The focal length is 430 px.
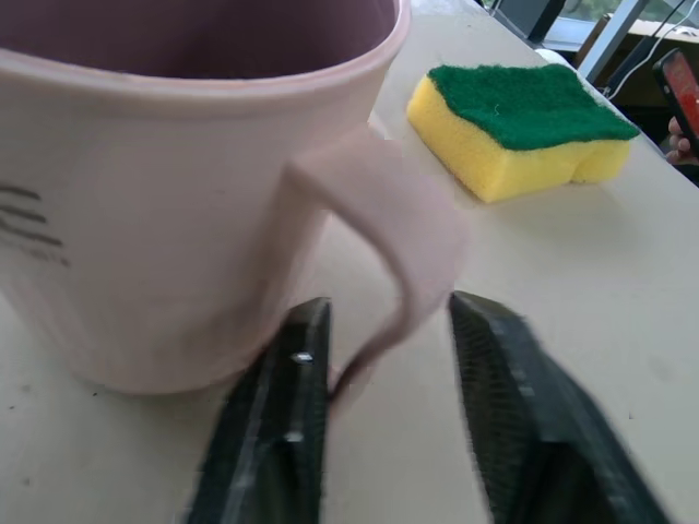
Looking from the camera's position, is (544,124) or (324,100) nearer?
(324,100)

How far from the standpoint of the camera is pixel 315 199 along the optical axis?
0.068m

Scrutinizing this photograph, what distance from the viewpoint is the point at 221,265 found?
7.2cm

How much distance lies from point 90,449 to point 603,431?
0.102 meters

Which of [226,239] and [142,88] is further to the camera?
[226,239]

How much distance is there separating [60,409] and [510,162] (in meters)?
0.188

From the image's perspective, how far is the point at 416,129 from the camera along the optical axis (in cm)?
23.1

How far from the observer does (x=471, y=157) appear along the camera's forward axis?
0.205m

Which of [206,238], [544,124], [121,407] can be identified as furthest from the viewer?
[544,124]

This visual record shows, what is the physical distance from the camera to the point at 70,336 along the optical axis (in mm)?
85

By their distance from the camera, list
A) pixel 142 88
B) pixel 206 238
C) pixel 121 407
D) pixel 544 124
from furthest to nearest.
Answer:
pixel 544 124 → pixel 121 407 → pixel 206 238 → pixel 142 88

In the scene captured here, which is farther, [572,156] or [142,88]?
[572,156]

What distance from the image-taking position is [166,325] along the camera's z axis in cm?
8.0

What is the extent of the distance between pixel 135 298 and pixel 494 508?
6.9cm

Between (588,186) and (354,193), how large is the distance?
0.231 meters

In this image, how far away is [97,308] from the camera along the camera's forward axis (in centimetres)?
7.3

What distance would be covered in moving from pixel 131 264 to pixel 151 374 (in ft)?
0.136

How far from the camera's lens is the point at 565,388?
0.210 ft

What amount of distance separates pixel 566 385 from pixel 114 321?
0.076 meters

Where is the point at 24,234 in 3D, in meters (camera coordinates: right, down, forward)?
(-0.045, -0.004, 0.060)

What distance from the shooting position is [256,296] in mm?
86

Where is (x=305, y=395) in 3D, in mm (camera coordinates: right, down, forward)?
(-6, 20, 64)

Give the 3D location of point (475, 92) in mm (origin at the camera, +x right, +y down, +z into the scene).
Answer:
(66, -85, 215)
